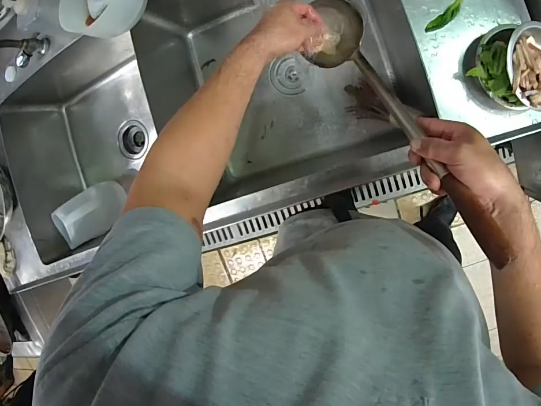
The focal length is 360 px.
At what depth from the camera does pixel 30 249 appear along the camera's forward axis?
86.5 cm

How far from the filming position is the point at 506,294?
1.126 feet

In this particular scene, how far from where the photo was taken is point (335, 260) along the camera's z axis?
341 mm

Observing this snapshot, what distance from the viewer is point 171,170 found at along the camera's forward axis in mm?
384

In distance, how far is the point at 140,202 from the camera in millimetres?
361

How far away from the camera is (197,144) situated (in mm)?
401

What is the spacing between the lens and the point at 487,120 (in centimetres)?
53.9

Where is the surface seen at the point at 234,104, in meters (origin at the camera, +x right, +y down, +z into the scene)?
(-0.048, -0.124, 0.440)

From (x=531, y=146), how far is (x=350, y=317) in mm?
750

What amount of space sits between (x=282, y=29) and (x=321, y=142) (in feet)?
1.467

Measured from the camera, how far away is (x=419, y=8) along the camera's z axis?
1.708 ft

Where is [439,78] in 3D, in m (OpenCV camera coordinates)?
(0.287, -0.219, 0.541)

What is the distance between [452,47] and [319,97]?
432 mm

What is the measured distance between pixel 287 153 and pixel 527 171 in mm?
664

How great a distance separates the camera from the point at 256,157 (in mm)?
981

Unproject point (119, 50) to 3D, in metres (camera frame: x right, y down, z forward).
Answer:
(-0.476, -0.441, 0.933)
